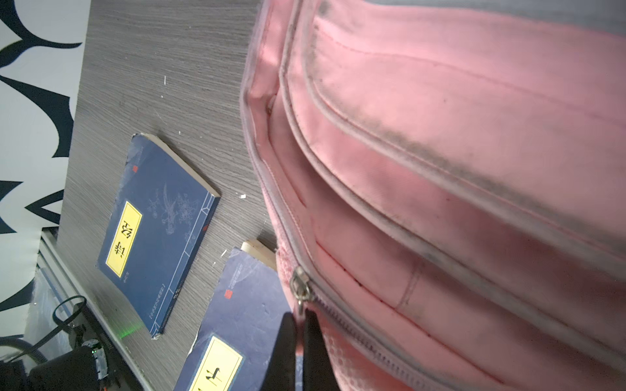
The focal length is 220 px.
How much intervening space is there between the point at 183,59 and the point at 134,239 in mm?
205

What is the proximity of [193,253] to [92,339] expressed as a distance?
24.9 centimetres

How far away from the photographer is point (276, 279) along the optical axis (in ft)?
0.532

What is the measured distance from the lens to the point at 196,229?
0.222m

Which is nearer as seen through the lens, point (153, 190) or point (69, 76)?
point (153, 190)

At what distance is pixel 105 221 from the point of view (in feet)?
1.075

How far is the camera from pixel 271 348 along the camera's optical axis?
17.0cm

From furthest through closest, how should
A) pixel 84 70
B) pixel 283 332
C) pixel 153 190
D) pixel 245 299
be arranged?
pixel 84 70 > pixel 153 190 > pixel 245 299 > pixel 283 332

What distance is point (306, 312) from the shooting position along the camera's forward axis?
0.089m

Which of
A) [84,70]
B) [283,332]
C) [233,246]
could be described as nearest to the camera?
[283,332]

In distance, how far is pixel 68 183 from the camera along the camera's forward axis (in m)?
0.393

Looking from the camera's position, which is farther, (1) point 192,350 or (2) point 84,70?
(2) point 84,70

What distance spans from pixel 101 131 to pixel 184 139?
0.200 meters

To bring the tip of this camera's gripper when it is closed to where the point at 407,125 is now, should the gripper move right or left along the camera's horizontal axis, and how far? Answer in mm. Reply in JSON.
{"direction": "right", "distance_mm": 43}

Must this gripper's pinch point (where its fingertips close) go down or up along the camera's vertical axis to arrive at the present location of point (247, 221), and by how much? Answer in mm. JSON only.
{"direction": "up", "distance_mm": 29}

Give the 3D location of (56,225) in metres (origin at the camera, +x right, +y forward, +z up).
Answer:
(-0.519, 0.465, -0.057)

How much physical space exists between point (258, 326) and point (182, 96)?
234 mm

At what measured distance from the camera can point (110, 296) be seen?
31.9 centimetres

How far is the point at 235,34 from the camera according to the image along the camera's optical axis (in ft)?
0.684

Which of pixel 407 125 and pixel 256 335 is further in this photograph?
pixel 256 335

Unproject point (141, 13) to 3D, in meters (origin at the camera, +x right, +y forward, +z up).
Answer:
(-0.205, 0.284, 0.222)

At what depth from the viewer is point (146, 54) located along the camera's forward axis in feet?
0.913

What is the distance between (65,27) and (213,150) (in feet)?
1.393

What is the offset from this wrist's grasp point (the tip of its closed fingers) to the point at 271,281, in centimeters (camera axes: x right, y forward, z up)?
(-2.1, 6.9, -0.8)

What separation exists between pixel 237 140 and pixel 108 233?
0.723 ft

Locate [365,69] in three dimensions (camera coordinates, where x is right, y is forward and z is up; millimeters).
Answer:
(29, 98, 53)

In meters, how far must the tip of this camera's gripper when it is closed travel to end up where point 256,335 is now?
0.100
